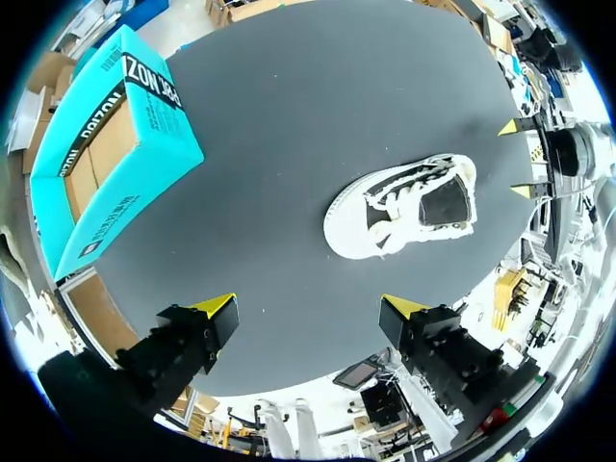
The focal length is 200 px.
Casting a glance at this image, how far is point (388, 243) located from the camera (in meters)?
0.229

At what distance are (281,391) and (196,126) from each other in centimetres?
200.8

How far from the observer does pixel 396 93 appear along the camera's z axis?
0.820ft

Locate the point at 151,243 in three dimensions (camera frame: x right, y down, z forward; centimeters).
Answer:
(-26.2, 3.0, 26.1)

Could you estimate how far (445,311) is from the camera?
7.0cm

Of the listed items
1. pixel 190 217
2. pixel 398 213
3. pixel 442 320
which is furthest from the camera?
pixel 190 217

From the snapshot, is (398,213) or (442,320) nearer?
(442,320)

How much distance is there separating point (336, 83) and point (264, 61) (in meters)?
0.114

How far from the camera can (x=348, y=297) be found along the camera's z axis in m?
0.314

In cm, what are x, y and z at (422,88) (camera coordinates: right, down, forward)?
(19.2, -23.7, 25.0)

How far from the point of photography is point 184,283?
0.921 ft

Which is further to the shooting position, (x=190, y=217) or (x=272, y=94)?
(x=190, y=217)

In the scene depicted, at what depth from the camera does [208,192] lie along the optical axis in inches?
10.11

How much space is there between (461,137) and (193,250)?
50.1 centimetres

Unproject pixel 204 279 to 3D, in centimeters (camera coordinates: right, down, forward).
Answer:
(-16.6, 8.4, 28.3)

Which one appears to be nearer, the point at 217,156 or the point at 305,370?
the point at 217,156

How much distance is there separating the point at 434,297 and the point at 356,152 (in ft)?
1.053

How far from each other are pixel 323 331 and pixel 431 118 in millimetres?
414

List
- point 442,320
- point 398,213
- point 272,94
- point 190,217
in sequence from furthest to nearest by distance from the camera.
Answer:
point 190,217 → point 272,94 → point 398,213 → point 442,320

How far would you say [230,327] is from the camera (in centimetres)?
9.1

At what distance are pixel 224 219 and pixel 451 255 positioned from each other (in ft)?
1.322

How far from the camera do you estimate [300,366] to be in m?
0.342

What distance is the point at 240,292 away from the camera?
0.293 metres
